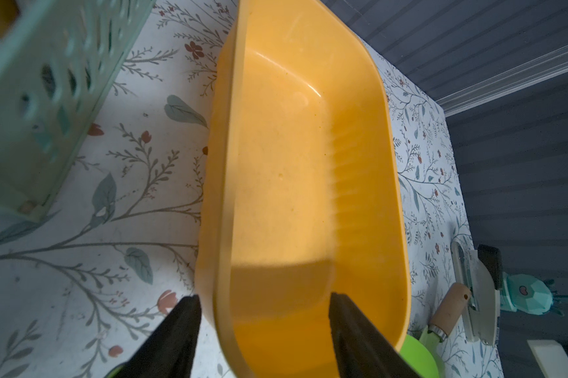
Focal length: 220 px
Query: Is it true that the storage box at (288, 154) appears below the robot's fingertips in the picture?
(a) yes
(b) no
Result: b
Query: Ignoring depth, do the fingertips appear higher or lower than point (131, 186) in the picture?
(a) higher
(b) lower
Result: b
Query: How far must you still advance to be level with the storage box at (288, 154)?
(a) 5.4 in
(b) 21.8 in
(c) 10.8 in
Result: a
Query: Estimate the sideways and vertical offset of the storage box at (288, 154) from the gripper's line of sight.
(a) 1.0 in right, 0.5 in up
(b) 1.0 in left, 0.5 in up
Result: a
